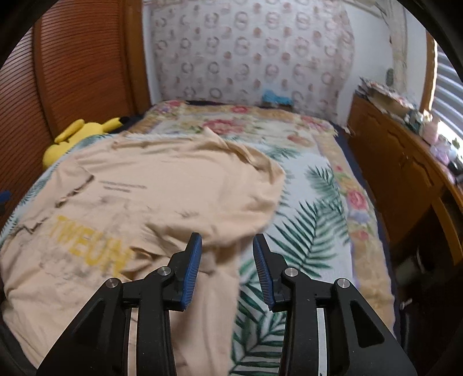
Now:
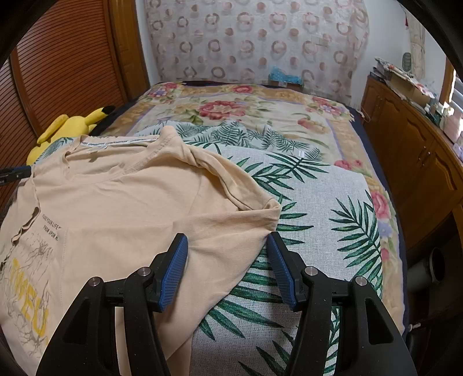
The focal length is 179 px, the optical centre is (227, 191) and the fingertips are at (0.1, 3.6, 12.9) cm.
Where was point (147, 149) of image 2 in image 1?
[192, 141]
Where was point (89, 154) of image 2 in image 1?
[139, 143]
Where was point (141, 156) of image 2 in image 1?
[190, 144]
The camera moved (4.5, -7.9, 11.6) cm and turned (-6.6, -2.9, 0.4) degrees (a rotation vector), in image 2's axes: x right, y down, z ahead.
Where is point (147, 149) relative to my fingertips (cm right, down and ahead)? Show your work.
In image 1: (192, 141)
Lens distortion: too large to triangulate
Depth: about 18.5 cm
Right of the camera: about -9.1 cm
Down from the camera: about -4.8 cm
From the fingertips = (right, down, depth) - fingertips = (-9.1, -4.8, 18.5) - (0.1, 3.6, 12.9) = (-9.2, -8.4, 5.6) cm
If I closed now, would that point be between the fingertips? no
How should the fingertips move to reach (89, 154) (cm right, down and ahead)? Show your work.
In image 1: (139, 143)
Lens distortion: too large to triangulate
Depth: about 21.1 cm
Right of the camera: about -21.3 cm
Down from the camera: about -5.8 cm
From the fingertips = (right, down, depth) - fingertips = (-21.3, -5.8, 21.1) - (0.1, 3.6, 12.9) = (-21.4, -9.4, 8.2) cm
If I closed now, would that point be between the fingertips? no
